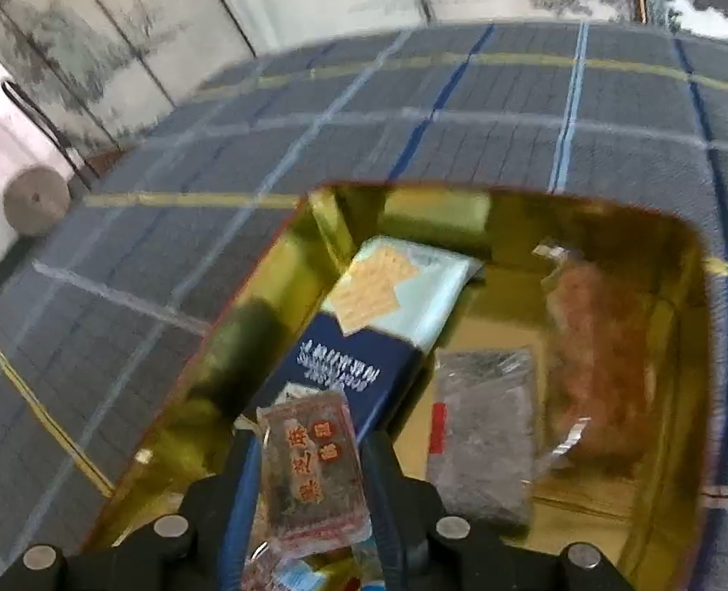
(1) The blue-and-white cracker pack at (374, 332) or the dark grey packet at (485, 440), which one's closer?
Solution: The dark grey packet.
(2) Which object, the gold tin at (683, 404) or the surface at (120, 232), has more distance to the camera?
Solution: The surface at (120, 232).
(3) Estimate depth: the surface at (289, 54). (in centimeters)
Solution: 54.7cm.
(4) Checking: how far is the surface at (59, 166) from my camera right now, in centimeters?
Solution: 223.3cm.
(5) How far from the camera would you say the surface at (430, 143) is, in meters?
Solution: 0.290m.
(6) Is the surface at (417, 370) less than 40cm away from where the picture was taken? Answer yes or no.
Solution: Yes.
